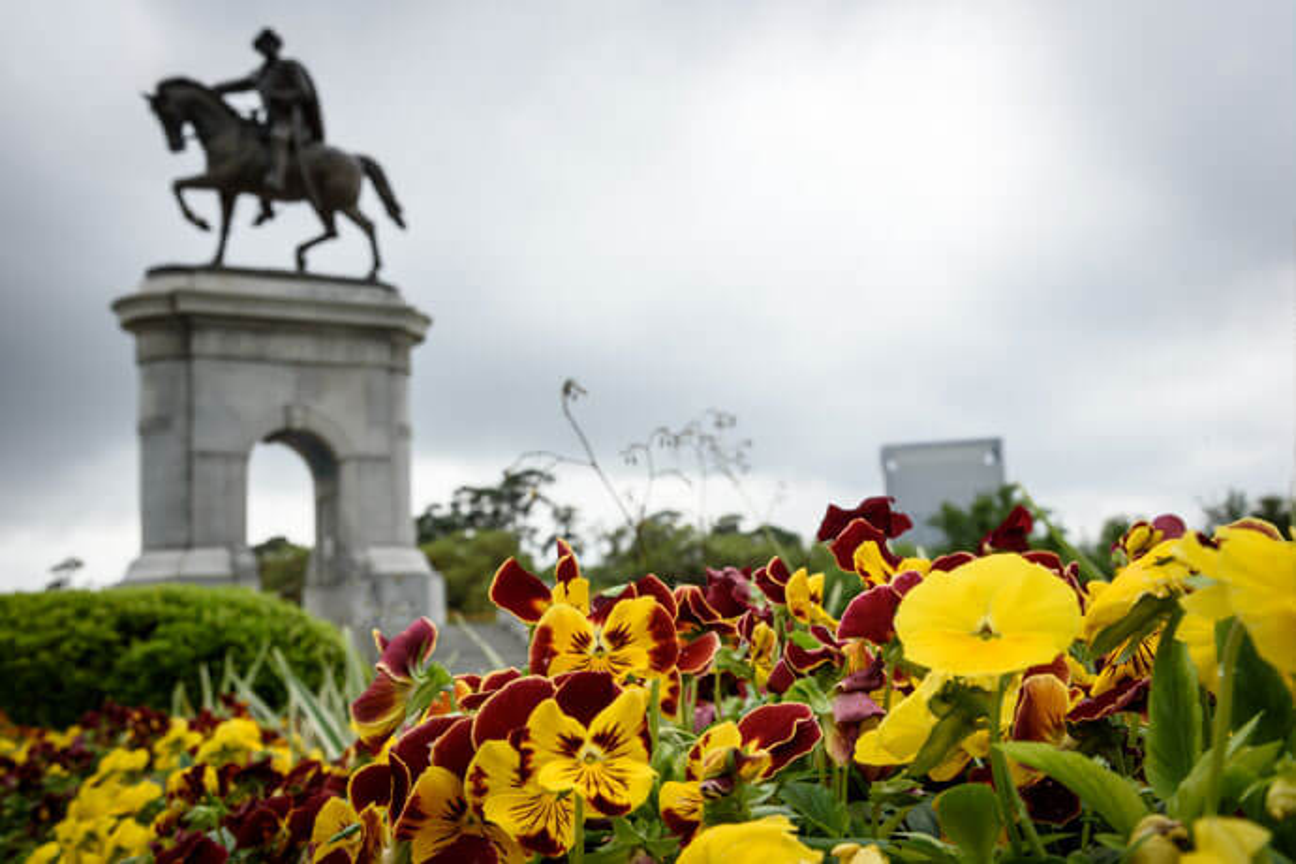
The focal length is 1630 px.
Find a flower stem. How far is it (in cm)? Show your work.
Position in the image: (1221, 716)
Opposite edges: (1210, 814), (1234, 618)
Size in the image = sqrt((1234 - 1210)**2 + (814 - 618)**2) = 197 px
Actual size ~ 6.5 cm
Depth = focal length * actual size / size in the image = 1630 * 6.5 / 197 = 53.8 cm
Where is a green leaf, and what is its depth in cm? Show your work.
Position in the image: (1172, 716)
Opposite edges: (1169, 797), (1176, 615)
Size in the image = sqrt((1176 - 1169)**2 + (797 - 615)**2) = 182 px
Actual size ~ 6.2 cm
Depth = focal length * actual size / size in the image = 1630 * 6.2 / 182 = 55.5 cm
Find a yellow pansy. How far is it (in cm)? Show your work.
Position in the image: (988, 617)
Opposite edges: (896, 628), (1079, 607)
Size in the image = sqrt((1079 - 896)**2 + (628 - 607)**2) = 184 px
Actual size ~ 6.1 cm
Depth = focal length * actual size / size in the image = 1630 * 6.1 / 184 = 54.0 cm
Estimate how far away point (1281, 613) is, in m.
0.53
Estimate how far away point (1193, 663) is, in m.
0.55
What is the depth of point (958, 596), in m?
0.55
